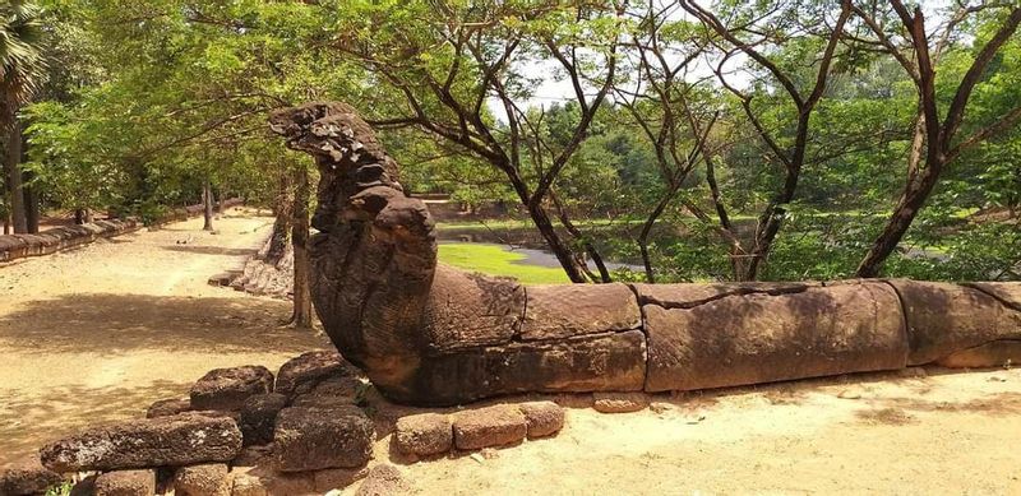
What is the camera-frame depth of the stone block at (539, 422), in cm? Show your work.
Edges: (520, 411), (564, 411)
Physical span across the line of sight: about 31.7 cm
Span in the image = 564 - 520 = 44 px
Focal length: about 690 px
Depth = focal length * physical span / span in the image = 690 * 31.7 / 44 = 497.1 cm
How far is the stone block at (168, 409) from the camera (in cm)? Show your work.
Edges: (146, 410), (190, 404)
Physical span across the line of sight: about 32.8 cm
Span in the image = sqrt((190 - 146)^2 + (410 - 404)^2) = 44 px
Depth = focal length * physical span / span in the image = 690 * 32.8 / 44 = 514.4 cm
